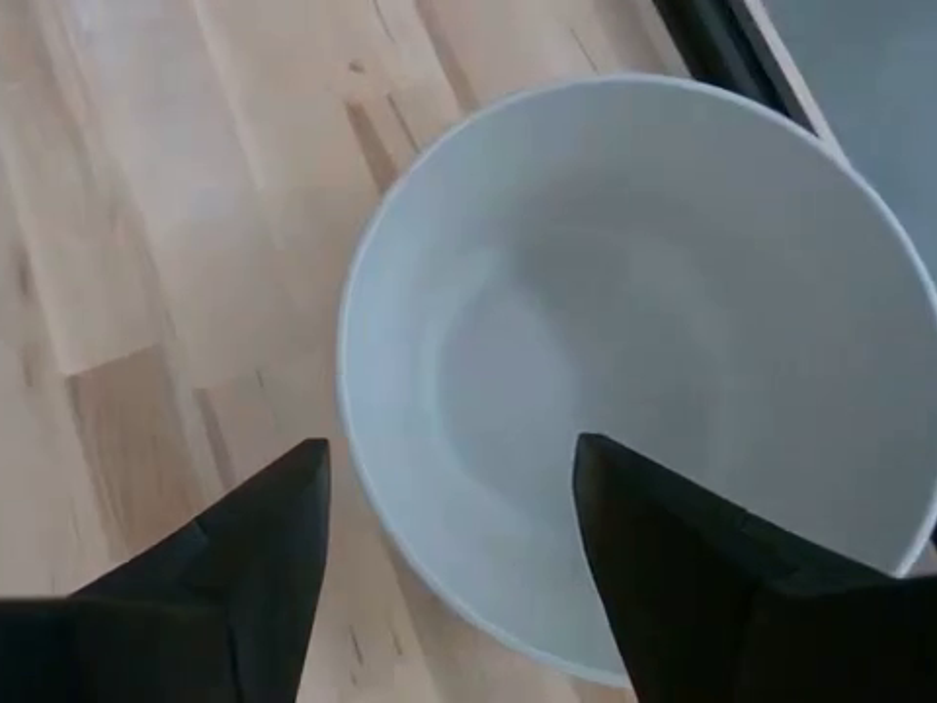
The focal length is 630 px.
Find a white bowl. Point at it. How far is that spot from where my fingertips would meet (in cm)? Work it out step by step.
Where the fingertips would meet: pixel (450, 459), depth ≈ 10.9 cm
White bowl: pixel (672, 352), depth ≈ 24.0 cm
Ahead = object depth - fingertip depth = 24.0 - 10.9 = 13.1 cm
Right of the fingertips ≈ 9.7 cm
Down from the fingertips ≈ -1.8 cm
Total distance = √(ahead² + right² + down²) = √(13.1² + 9.7² + (-1.8)²) = 16.4 cm
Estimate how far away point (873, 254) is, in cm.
18.2
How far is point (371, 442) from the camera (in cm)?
17.4
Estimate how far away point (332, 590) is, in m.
0.22
